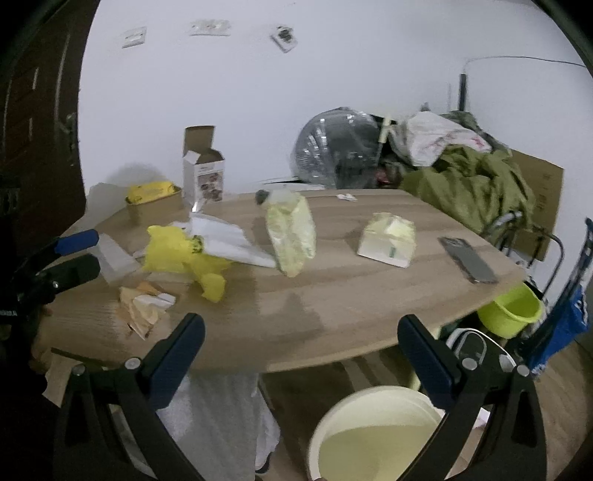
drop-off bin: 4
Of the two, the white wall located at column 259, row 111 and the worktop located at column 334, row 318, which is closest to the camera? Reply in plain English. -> The worktop is the nearer one.
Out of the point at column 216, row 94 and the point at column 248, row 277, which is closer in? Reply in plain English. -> The point at column 248, row 277, I think.
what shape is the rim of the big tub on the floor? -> Round
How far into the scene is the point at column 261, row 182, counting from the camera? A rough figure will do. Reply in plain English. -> Around 102 centimetres.
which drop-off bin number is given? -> Bin 4
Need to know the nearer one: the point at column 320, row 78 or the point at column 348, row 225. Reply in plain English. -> Looks like the point at column 348, row 225.
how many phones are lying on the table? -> There is one phone on the table.
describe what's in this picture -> A wooden table holds yellow plastic, small boxes, crumpled paper and a phone, with a pale tub on the floor, a pile of fabric behind and dark gripper jaws in the foreground.
